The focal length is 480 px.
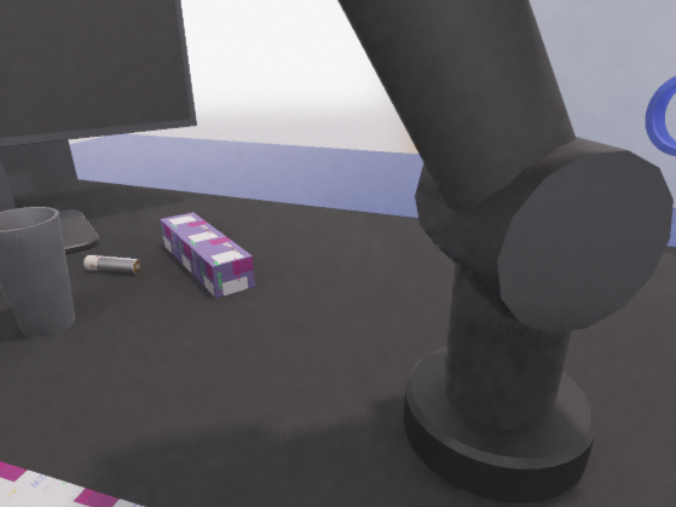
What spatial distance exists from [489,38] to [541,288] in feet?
0.375

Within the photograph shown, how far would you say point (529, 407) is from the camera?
0.281 metres

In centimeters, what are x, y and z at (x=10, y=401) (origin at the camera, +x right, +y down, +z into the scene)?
(-25.1, 11.3, 36.7)

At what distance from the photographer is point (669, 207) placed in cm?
22.6

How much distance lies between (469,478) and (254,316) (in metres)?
0.264

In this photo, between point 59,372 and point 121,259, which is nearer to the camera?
point 59,372

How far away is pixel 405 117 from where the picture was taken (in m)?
0.229

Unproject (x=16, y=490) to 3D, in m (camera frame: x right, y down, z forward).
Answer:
(-0.197, 0.145, 0.292)

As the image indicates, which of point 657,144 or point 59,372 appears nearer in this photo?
point 59,372

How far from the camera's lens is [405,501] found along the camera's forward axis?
28.3 centimetres

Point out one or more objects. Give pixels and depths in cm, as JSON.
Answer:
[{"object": "battery", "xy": [113, 264], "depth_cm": 56.0}, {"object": "box", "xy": [208, 254], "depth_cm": 52.1}, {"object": "cup", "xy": [29, 266], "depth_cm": 41.5}]

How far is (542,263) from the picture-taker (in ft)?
0.727

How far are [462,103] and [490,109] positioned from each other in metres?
0.012

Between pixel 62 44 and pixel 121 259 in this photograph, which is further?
pixel 62 44

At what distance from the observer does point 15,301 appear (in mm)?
428

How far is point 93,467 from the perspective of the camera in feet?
1.011

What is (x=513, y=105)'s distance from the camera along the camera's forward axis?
8.01 inches
